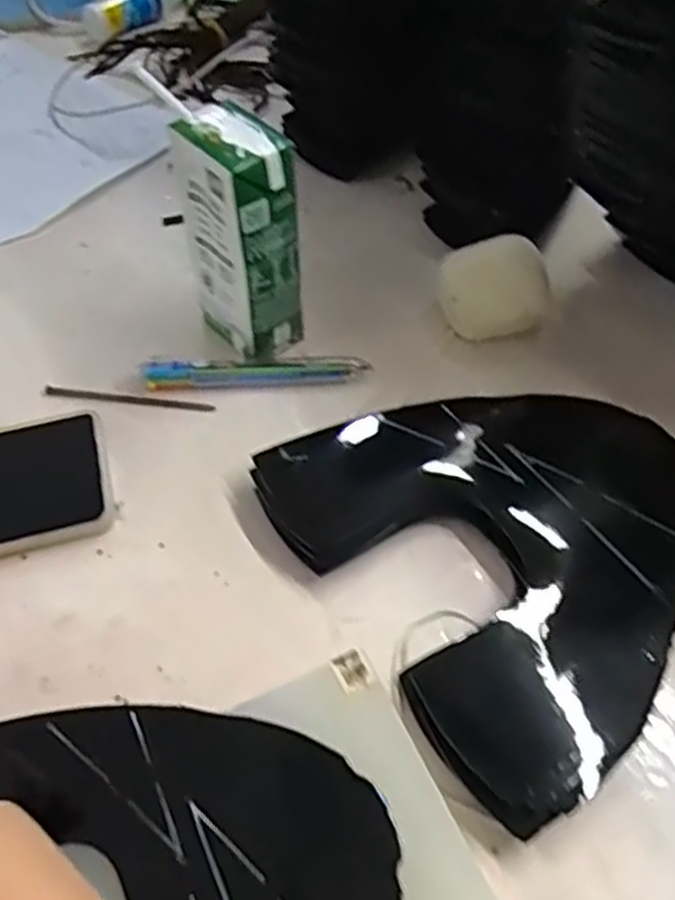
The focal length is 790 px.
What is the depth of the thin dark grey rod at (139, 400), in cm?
44.7
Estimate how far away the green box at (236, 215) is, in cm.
42.5
